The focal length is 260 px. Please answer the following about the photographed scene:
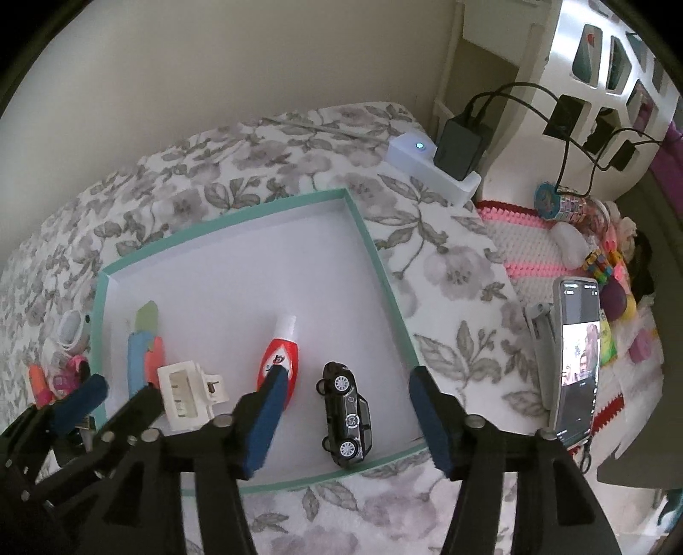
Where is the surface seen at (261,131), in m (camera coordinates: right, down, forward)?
(-0.129, -0.260, 0.328)

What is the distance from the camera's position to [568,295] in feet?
0.540

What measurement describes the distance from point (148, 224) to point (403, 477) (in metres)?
0.390

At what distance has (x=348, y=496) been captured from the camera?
0.525 ft

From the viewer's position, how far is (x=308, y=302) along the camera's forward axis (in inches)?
8.63

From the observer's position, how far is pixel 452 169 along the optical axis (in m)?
0.245

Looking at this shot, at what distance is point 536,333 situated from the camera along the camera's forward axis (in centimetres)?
21.5

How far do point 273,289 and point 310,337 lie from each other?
0.180 feet

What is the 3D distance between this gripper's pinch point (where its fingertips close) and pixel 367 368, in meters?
0.073

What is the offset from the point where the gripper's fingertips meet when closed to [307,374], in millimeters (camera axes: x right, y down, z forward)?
(-31, 20, 67)

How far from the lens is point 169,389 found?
0.157m

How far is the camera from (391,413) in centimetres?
18.6

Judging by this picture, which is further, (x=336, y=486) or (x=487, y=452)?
(x=336, y=486)

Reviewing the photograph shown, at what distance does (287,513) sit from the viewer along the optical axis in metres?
0.152

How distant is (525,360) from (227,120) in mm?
565

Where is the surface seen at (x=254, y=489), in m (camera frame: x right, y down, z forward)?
(-0.068, 0.139, 0.149)

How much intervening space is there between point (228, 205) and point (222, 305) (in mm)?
126

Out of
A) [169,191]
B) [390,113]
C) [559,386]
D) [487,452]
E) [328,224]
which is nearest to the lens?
[487,452]

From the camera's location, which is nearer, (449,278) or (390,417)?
(390,417)

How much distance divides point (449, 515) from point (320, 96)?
0.602 meters

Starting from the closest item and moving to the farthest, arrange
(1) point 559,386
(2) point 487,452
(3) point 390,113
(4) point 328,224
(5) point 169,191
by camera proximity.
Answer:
1. (2) point 487,452
2. (1) point 559,386
3. (4) point 328,224
4. (5) point 169,191
5. (3) point 390,113

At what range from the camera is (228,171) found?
0.290 metres

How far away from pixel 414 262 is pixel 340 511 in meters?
0.226

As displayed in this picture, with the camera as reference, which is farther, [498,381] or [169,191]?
[169,191]

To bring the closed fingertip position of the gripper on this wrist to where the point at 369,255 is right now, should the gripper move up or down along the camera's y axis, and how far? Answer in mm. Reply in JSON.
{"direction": "up", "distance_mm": 76}

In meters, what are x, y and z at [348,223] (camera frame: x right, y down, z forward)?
(0.002, -0.075, 0.247)

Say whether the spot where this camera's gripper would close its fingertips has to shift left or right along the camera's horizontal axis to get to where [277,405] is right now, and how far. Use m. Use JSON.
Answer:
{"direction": "left", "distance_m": 0.028}
